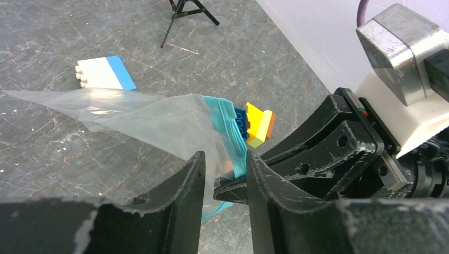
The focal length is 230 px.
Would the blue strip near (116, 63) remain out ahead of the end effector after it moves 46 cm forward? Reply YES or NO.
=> NO
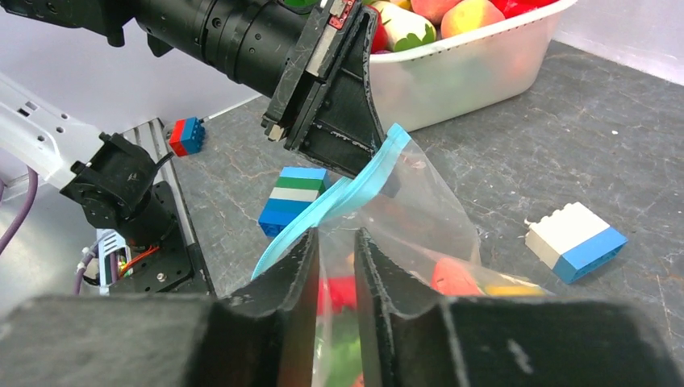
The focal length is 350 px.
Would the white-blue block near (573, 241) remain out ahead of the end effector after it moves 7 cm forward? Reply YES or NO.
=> YES
